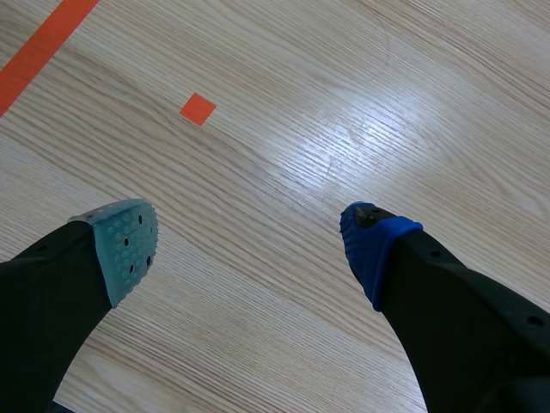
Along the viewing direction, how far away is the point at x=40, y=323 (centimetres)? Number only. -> 7.5
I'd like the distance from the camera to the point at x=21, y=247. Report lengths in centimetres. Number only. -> 21.5
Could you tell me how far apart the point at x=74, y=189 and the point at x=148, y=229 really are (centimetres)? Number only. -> 14.3
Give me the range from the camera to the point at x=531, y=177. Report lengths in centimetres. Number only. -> 29.2
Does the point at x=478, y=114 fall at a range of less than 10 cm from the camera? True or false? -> False
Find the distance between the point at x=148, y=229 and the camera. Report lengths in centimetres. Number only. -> 12.0
